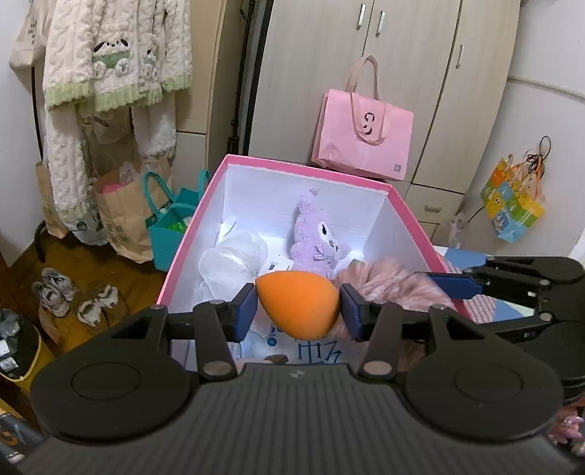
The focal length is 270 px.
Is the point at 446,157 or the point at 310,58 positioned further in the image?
the point at 446,157

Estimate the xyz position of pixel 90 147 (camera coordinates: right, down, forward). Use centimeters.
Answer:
(-92.7, -35.3, 93.6)

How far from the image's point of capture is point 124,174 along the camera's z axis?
838mm

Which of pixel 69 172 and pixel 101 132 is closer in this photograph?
pixel 69 172

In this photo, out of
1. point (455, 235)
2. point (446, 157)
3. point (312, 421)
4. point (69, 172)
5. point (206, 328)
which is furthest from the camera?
point (455, 235)

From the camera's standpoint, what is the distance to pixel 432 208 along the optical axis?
1.16m

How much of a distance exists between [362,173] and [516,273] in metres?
0.77

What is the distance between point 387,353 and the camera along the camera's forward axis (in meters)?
0.06

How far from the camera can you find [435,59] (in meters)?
0.77

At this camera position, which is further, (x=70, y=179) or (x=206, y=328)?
(x=70, y=179)

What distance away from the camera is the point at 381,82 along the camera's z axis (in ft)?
2.72

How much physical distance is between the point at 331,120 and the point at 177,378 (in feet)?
2.82

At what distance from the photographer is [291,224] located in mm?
340

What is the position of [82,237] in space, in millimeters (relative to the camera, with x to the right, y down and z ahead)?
(-857, 50, 848)

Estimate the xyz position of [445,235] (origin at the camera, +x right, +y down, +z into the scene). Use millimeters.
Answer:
(714, 51, 1161)

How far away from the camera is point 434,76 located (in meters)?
0.81

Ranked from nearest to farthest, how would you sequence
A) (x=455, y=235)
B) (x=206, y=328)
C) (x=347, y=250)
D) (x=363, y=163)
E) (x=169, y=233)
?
(x=206, y=328)
(x=347, y=250)
(x=169, y=233)
(x=363, y=163)
(x=455, y=235)

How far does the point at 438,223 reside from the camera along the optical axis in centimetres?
121.1

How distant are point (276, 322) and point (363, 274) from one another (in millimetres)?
66

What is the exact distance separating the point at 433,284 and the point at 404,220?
127 mm

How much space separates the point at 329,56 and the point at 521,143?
32.63 inches

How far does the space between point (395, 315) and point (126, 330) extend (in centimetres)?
9.3

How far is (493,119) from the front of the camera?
90.4 centimetres
